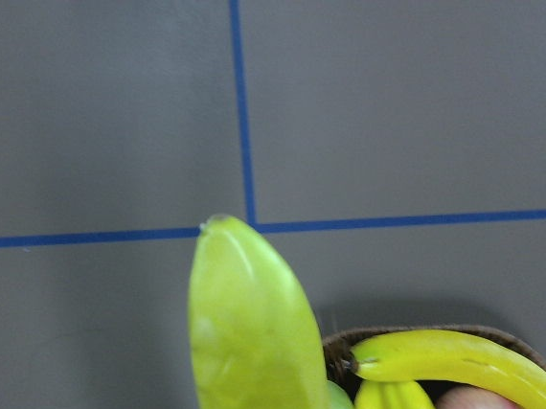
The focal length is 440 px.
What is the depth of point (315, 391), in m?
0.134
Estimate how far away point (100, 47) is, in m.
0.447
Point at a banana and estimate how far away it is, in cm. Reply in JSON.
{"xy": [257, 356], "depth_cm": 12.7}
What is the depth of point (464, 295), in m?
0.451
